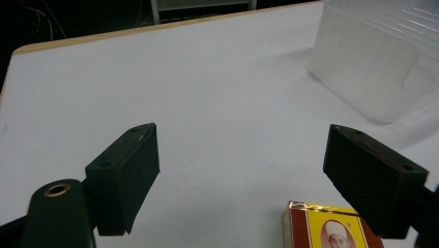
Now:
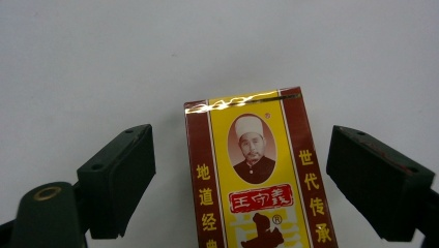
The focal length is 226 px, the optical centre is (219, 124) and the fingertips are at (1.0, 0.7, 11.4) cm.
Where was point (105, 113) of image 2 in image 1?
[217, 193]
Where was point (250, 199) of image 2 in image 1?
out of view
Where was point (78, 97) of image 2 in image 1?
[200, 177]
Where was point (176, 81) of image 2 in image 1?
[271, 185]
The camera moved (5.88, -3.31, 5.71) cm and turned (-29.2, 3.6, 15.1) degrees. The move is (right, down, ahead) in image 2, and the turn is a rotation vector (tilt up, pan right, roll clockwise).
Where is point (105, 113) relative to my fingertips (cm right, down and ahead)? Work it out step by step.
In image 1: (217, 193)
Lens distortion: small
Corrected for the turn = (217, 193) rotated by (29.2, -3.6, -15.1) degrees = (205, 76)
Disparity in x = 205 − 105 = 100 px
Pixels from centre = 205 − 219 = -14 px
Depth = (focal length × move right − pixels from centre × move ahead) / disparity = (226 × 5.88 − (-14) × 5.71) / 100 = (1328.88 − (-79.94)) / 100 = 1408.82 / 100 = 14.1 cm
Right of the camera = (x − centre x) × depth / focal length = (105 − 219) × 14.1 / 226 = -7.1 cm
Down from the camera = (y − centre y) × depth / focal length = (113 − 124) × 14.1 / 226 = -0.7 cm
From the fingertips = (right, down, depth) − fingertips = (-7.1, -0.7, 14.1) − (1.0, 0.7, 11.4) = (-8.1, -1.4, 2.7) cm
Would the fingertips close on that exact spot? no
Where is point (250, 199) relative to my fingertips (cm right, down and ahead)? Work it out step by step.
In image 1: out of view, so can't triangulate
Estimated depth ≈ 9.8 cm
Right of the camera = (x − centre x) × depth / focal length = (250 − 219) × 9.8 / 226 = 1.3 cm
Down from the camera = (y − centre y) × depth / focal length = (199 − 124) × 9.8 / 226 = 3.3 cm
From the fingertips = (right, down, depth) − fingertips = (1.3, 3.3, 9.8) − (1.0, 0.7, 11.4) = (0.3, 2.6, -1.6) cm
Would the fingertips close on that exact spot? no
